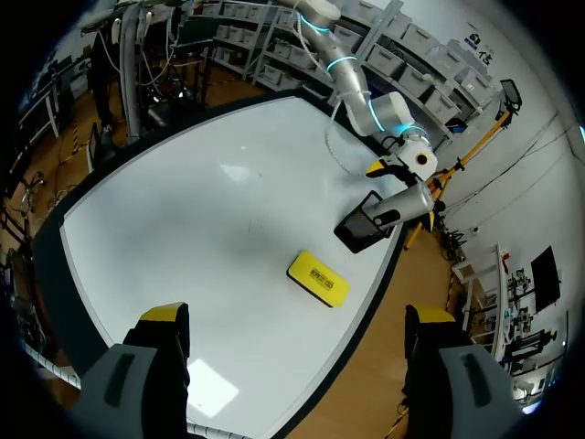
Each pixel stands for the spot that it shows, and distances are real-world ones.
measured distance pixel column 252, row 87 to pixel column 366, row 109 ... 2325 mm
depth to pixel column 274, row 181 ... 408 mm
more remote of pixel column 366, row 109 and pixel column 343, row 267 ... pixel column 366, row 109
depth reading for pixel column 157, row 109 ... 932 mm
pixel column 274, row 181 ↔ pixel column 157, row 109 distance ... 1319 mm
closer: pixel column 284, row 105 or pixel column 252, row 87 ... pixel column 284, row 105
